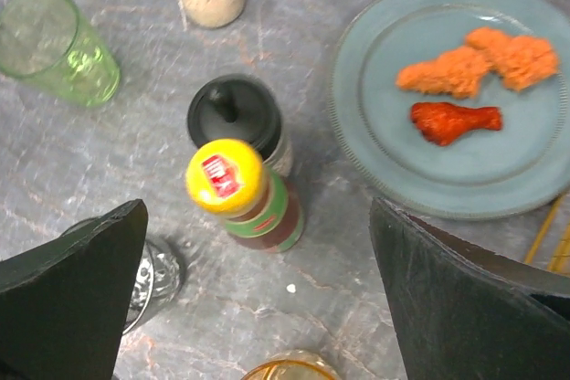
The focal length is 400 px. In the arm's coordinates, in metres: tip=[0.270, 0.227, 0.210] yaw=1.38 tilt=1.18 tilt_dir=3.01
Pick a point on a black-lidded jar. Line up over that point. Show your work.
Black-lidded jar: pixel (234, 110)
Spot straight below the gripper: (276, 228)
Gap right in the image ≈ -0.025 m
Gap up in the image ≈ 0.073 m
Image right, in the arm's axes = (cos(yaw), sin(yaw)) = (cos(1.38), sin(1.38)) = (0.190, 0.982)
Image up, in the arm's axes = (-sin(yaw), cos(yaw)) = (-0.982, 0.190)
Move = gap right × image right + gap up × image up = -0.025 × (0.190, 0.982) + 0.073 × (-0.982, 0.190) = (-0.076, -0.011) m
Target = tip + move = (0.270, 0.227) + (-0.076, -0.011) = (0.194, 0.216) m
Length of the move = √((-0.076)² + (-0.011)²) = 0.077 m
Lined up already (within 0.02 m)? 0.077 ≥ 0.02, so no
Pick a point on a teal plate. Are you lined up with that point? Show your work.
Teal plate: pixel (491, 176)
Spot straight below the gripper: (276, 228)
Gap right in the image ≈ 0.163 m
Gap up in the image ≈ 0.051 m
Image right, in the arm's axes = (cos(yaw), sin(yaw)) = (cos(1.38), sin(1.38)) = (0.190, 0.982)
Image up, in the arm's axes = (-sin(yaw), cos(yaw)) = (-0.982, 0.190)
Move = gap right × image right + gap up × image up = 0.163 × (0.190, 0.982) + 0.051 × (-0.982, 0.190) = (-0.019, 0.170) m
Target = tip + move = (0.270, 0.227) + (-0.019, 0.170) = (0.251, 0.397) m
Length of the move = √((-0.019)² + 0.170²) = 0.171 m
Lined up (within 0.02 m)? 0.171 ≥ 0.02, so no
